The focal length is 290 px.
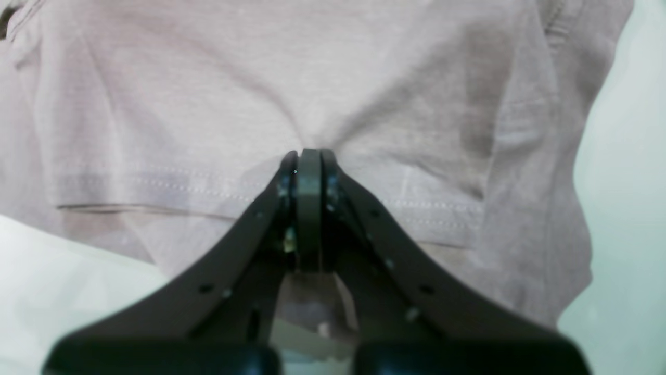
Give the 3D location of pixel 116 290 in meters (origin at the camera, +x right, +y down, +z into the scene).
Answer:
(-0.097, 0.046, 0.126)

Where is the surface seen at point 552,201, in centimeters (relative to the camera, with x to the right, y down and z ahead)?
(9.7, 0.6, 12.5)

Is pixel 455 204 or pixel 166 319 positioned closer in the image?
pixel 166 319

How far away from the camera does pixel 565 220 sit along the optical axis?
126 mm

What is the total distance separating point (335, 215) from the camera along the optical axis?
9.2cm

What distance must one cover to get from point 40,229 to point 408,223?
0.163 m

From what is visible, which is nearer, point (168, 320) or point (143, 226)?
point (168, 320)

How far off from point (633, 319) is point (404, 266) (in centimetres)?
15.3

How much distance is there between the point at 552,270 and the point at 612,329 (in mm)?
49

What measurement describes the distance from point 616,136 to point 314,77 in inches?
5.65

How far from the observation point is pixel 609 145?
131 mm

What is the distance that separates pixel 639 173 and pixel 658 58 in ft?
0.176

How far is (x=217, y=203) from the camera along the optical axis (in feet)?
0.408

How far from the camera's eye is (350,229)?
8.2cm

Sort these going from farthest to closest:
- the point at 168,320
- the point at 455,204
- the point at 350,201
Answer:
the point at 455,204 > the point at 350,201 > the point at 168,320

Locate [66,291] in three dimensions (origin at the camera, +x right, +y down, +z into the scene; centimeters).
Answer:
(-12.2, 4.8, 12.9)

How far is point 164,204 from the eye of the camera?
0.407 feet

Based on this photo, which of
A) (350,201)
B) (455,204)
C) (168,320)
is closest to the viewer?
(168,320)

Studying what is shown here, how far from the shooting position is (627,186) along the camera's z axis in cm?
13.2

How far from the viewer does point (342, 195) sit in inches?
3.65

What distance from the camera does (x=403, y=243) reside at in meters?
0.072

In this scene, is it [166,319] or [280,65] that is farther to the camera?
[280,65]

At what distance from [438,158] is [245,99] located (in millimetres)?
91
